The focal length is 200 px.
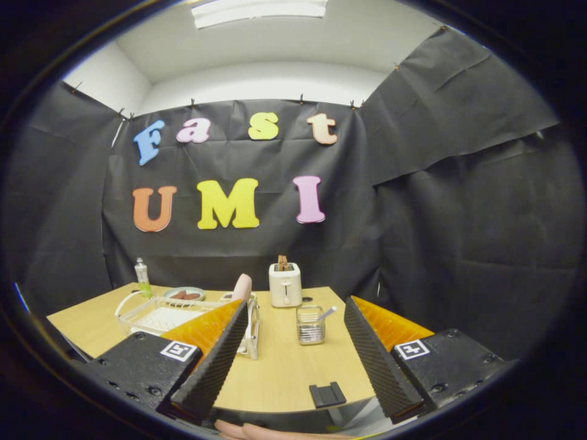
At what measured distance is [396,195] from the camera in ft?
3.030

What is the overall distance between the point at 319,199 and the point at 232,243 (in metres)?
0.549

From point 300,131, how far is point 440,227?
100.1 centimetres

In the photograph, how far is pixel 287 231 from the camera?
1055 mm

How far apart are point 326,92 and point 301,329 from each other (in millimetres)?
1645

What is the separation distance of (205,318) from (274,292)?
0.645 m

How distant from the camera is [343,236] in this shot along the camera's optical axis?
3.579 feet

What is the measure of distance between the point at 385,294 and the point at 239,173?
1.163 m

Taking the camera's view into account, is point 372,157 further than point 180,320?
Yes

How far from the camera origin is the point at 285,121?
1.130 meters

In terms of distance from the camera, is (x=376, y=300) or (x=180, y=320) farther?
(x=376, y=300)

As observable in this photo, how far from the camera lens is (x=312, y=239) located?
1.071m

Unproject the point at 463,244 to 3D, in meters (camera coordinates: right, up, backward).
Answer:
(0.609, -0.094, -0.502)

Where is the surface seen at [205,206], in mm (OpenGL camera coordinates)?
(-481, 85, -1004)

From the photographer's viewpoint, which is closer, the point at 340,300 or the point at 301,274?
the point at 340,300

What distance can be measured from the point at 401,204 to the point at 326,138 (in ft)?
2.147

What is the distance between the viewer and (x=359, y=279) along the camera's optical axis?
1.062 metres

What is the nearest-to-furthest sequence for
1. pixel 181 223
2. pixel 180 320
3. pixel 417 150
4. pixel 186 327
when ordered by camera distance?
pixel 186 327, pixel 180 320, pixel 417 150, pixel 181 223

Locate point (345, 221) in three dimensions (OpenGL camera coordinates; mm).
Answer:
(295, -9, -1101)

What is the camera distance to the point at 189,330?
86 mm

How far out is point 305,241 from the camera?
106.4 cm

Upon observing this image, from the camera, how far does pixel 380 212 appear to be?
1090 millimetres

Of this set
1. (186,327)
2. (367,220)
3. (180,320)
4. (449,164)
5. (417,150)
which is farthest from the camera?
(367,220)
